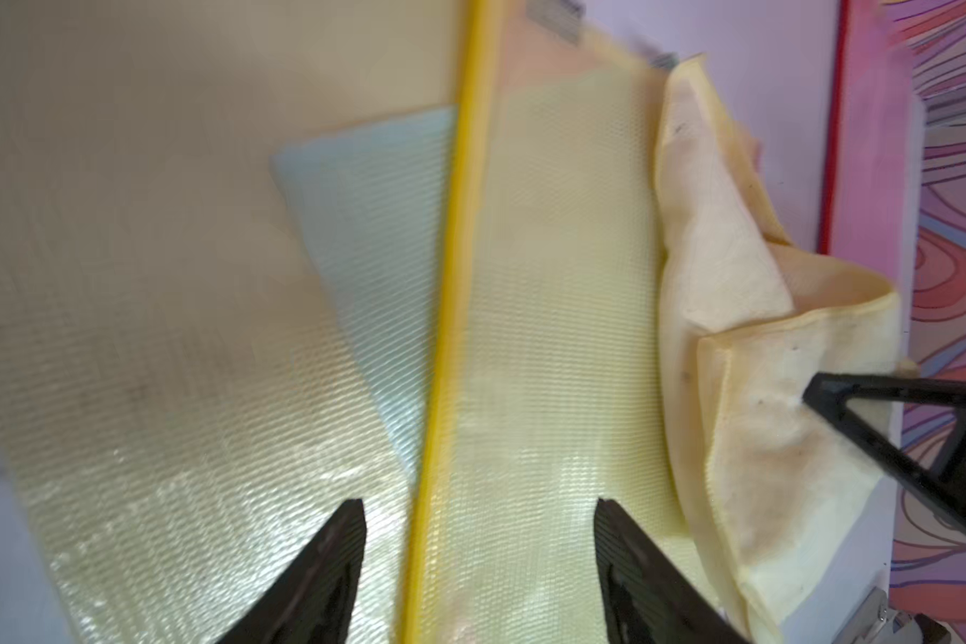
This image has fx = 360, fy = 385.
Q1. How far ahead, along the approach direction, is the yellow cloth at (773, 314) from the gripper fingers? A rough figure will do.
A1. About 0.11 m.

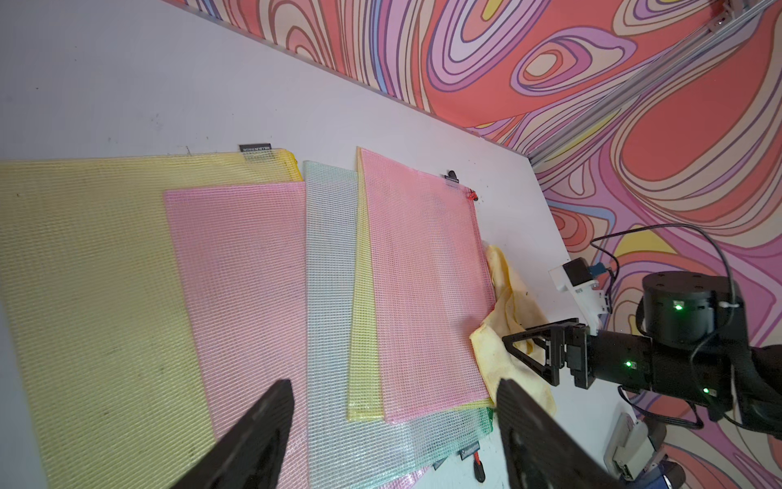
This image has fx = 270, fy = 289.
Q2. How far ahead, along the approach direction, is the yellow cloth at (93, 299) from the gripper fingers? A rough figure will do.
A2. About 0.10 m.

